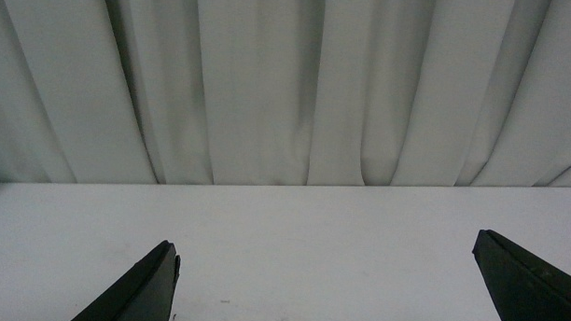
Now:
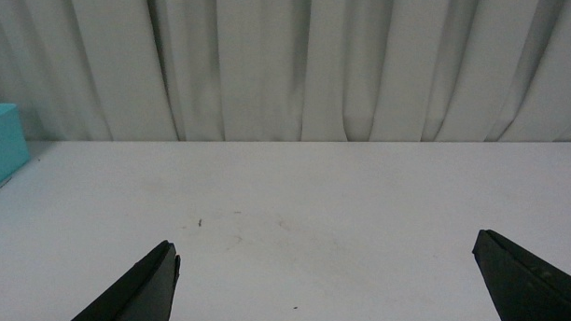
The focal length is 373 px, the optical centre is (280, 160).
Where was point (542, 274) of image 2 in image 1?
on the gripper
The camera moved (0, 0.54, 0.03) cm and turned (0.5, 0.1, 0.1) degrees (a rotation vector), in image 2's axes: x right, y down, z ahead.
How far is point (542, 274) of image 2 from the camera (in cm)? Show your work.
Same point in image 1: it moves with the camera, so can't triangulate
Depth by eye: about 7.9 cm
